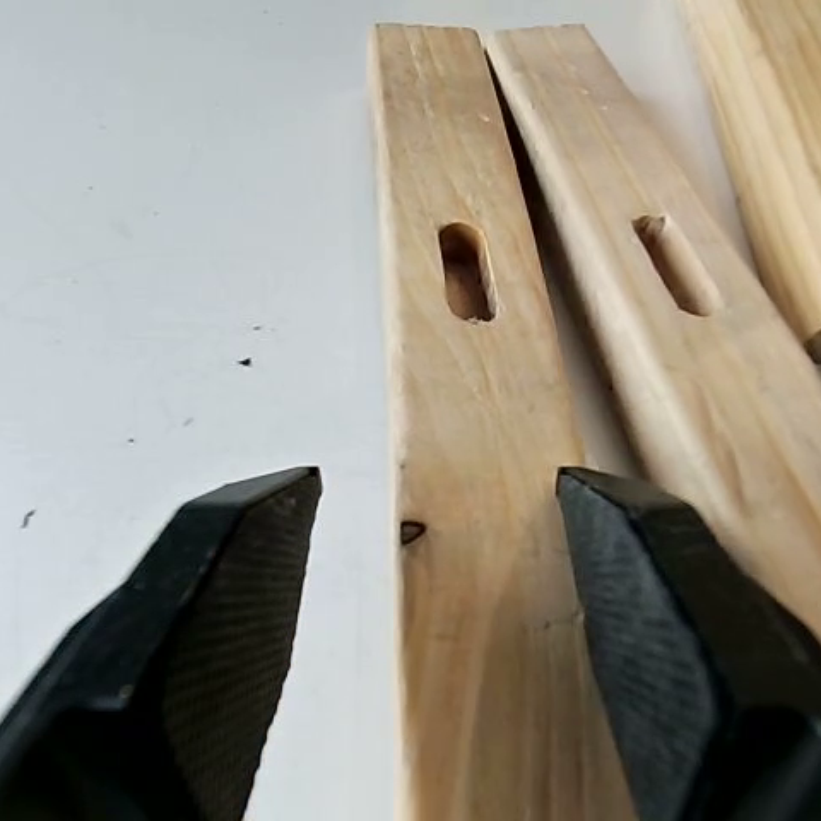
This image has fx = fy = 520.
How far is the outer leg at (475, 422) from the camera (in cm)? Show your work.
Actual span ≈ 3.8 cm
Opposite edges: (391, 426), (579, 419)
Span in the image = sqrt((579 - 391)^2 + (426 - 419)^2) = 188 px
Distance = focal length * actual span / span in the image = 520 * 3.8 / 188 = 10.5 cm
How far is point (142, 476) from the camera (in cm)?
11.4
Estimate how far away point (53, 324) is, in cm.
13.3
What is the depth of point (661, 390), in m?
0.107
